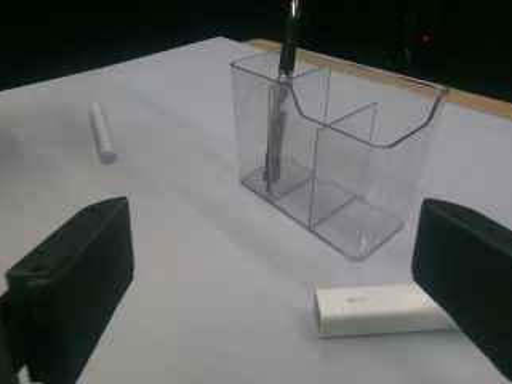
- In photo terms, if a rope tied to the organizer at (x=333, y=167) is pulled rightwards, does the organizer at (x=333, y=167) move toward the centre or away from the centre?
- away from the centre
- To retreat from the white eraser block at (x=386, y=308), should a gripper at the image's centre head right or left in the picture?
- left
